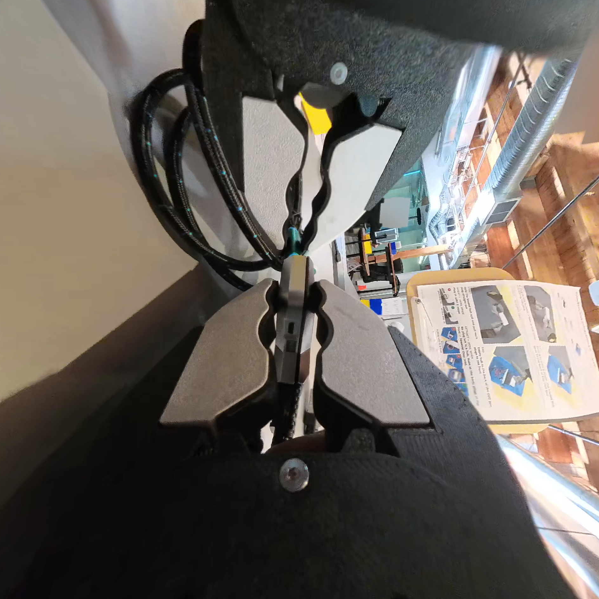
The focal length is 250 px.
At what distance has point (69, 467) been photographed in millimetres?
78

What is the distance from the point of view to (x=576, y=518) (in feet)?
9.625

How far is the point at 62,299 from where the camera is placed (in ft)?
0.268

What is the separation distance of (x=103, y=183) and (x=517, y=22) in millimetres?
124

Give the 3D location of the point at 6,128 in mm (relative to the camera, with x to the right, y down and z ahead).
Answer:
(-85, -49, 73)

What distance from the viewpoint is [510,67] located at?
4.302 m

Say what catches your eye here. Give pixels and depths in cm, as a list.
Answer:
- grey hub (292, 320): 12.1 cm

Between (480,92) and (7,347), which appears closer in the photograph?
(7,347)

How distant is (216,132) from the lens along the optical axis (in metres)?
0.103

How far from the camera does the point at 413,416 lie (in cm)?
6.4

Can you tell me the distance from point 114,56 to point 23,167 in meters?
0.073

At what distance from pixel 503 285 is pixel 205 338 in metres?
0.669

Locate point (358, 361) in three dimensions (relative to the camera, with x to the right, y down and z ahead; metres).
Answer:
(0.019, 0.020, 0.080)

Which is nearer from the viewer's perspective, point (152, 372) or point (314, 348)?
point (152, 372)

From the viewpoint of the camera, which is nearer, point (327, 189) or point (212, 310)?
point (327, 189)

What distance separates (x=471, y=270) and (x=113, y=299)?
67.4 cm

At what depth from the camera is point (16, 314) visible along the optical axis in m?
0.071

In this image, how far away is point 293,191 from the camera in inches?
7.28
